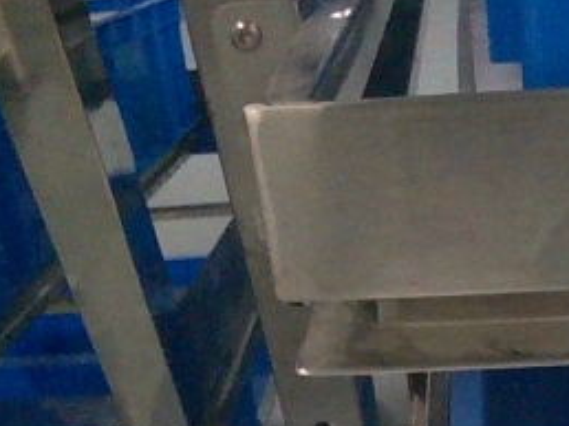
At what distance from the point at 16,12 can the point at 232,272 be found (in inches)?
10.22

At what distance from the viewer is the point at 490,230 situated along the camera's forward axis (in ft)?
0.920

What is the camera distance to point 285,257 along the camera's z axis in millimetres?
298

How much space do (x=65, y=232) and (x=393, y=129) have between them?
225 millimetres

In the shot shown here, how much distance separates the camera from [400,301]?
332 mm

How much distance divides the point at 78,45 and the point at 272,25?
8.4 cm

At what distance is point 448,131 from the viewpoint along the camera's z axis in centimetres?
27.0

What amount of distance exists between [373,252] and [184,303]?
23.7 cm

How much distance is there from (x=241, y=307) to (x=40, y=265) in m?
0.214

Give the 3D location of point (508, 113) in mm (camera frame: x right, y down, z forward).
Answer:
(67, -30, 263)

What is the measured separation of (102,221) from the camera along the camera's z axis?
442mm

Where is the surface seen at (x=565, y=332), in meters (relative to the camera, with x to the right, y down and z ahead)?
(0.104, 0.043, 0.315)

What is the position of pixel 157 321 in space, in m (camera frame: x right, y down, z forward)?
(-0.065, 0.057, 0.475)

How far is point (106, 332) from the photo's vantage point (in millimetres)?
475

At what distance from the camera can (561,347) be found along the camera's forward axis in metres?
0.311

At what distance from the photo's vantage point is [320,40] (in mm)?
354

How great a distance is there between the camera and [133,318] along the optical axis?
0.470 meters

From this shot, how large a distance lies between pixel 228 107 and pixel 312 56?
3.84 inches
